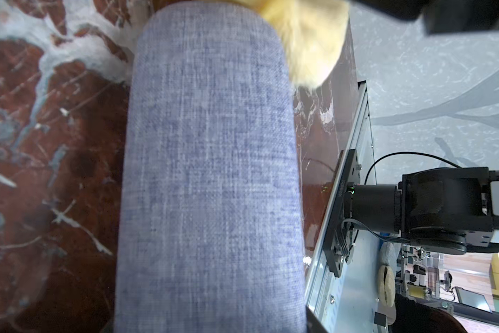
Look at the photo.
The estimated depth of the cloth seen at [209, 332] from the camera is 66mm.
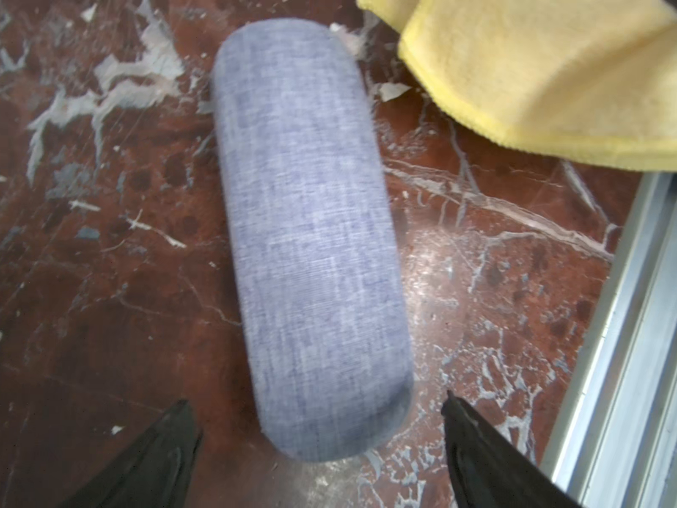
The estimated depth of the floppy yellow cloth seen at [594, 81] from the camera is 97mm.
